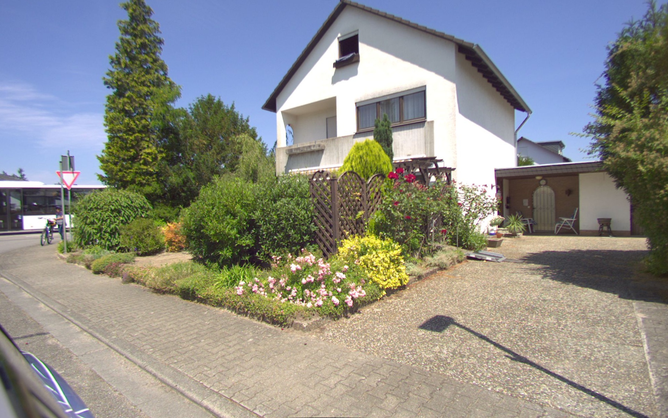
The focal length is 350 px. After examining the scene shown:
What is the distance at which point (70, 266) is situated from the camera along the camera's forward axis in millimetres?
9309

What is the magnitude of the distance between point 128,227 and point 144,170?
7.75 m

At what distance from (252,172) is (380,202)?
1054cm

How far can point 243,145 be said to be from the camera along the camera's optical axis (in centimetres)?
1856

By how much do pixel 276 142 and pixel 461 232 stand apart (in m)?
9.98

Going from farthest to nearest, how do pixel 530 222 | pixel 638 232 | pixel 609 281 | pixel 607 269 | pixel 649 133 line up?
pixel 530 222 → pixel 638 232 → pixel 607 269 → pixel 609 281 → pixel 649 133

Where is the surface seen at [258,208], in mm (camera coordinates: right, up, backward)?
(-1353, -9, -6686)

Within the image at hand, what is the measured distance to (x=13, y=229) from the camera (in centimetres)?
2145

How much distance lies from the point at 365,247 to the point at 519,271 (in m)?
3.54

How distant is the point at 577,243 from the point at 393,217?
8.12 metres

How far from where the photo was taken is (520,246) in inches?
430

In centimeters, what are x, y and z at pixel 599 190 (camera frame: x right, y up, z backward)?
(1031, 64, -1322)

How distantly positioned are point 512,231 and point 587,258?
536 cm

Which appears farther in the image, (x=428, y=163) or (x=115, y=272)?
(x=428, y=163)

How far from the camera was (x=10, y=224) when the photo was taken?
2135 centimetres

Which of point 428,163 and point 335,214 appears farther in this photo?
point 428,163

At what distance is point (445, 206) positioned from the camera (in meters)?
7.57

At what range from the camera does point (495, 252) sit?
991cm

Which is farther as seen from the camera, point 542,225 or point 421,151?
point 542,225

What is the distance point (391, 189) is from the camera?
711 cm

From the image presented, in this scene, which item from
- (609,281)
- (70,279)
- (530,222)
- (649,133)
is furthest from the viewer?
(530,222)

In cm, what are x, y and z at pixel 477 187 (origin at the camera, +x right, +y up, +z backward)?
(521, 68, -1218)

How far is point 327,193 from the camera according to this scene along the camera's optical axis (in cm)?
612
